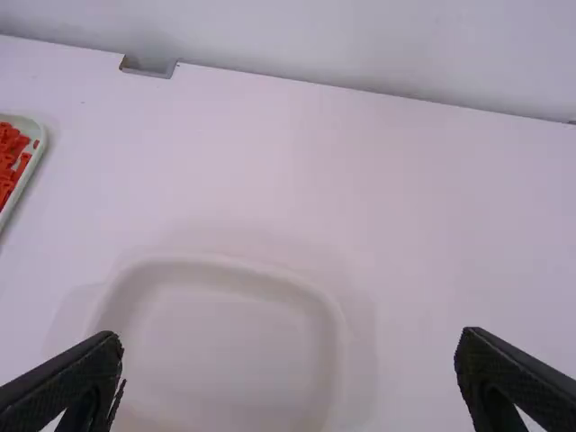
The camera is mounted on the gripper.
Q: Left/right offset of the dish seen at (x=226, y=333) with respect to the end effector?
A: It comes to 5.4 centimeters to the left.
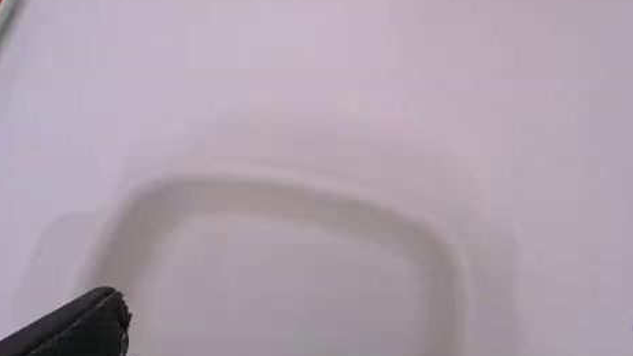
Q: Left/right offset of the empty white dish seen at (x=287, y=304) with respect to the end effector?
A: It comes to 5.4 centimeters to the left.
